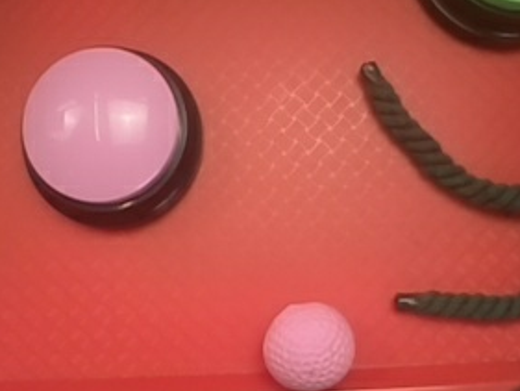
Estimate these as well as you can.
### Someone directly behind the camera, looking where it looks, wants to face the pink button seen at (104, 121). Should they turn left or right? Return JSON.
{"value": "left"}

### Suppose the image is mirrored across its horizontal midline. Is the pink button seen at (104, 121) then right or left of centre? Return JSON.
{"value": "left"}

